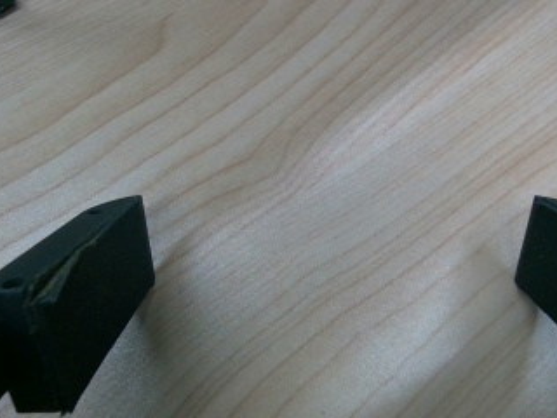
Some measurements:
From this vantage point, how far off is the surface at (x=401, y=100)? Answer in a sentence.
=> In camera coordinates, the surface at (x=401, y=100) has a depth of 12.0 cm.
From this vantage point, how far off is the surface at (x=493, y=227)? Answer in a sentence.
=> In camera coordinates, the surface at (x=493, y=227) has a depth of 10.2 cm.
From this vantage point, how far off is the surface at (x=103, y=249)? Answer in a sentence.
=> In camera coordinates, the surface at (x=103, y=249) has a depth of 7.1 cm.
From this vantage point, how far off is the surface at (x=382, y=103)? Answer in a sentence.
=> In camera coordinates, the surface at (x=382, y=103) has a depth of 12.0 cm.
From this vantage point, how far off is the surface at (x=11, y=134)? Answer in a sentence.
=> In camera coordinates, the surface at (x=11, y=134) has a depth of 12.1 cm.
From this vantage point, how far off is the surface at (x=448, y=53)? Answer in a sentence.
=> In camera coordinates, the surface at (x=448, y=53) has a depth of 12.8 cm.
